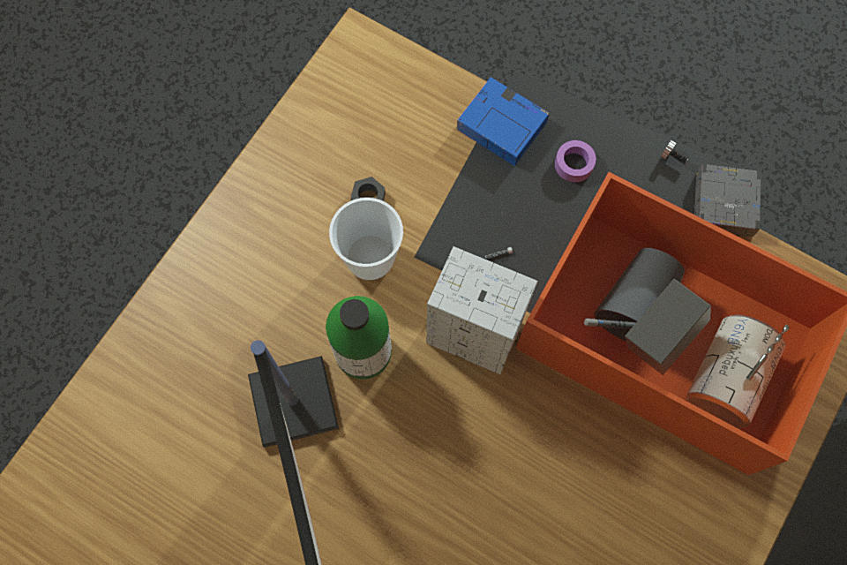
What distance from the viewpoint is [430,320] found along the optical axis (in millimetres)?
1026

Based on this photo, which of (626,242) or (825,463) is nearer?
(626,242)

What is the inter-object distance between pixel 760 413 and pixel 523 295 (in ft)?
1.120

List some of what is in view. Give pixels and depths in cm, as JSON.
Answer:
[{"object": "box", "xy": [477, 309], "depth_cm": 97.0}]

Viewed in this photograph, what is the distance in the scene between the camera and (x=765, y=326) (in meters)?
1.051

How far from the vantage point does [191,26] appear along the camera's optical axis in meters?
2.100

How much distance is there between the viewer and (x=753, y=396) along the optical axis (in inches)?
40.70

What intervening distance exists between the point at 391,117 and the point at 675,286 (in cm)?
43.9

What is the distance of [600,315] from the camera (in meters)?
1.107

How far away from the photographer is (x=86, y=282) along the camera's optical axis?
1.912 m

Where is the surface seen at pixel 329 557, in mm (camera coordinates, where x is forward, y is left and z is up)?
(1046, 104, -304)

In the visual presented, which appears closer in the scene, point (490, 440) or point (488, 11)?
point (490, 440)

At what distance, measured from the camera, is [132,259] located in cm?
192.8

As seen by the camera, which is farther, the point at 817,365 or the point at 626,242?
the point at 626,242

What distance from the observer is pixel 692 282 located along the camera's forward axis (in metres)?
1.145

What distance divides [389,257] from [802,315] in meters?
0.490

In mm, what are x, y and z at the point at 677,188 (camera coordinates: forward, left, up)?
(1187, -319, 118)

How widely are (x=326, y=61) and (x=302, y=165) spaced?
6.00 inches
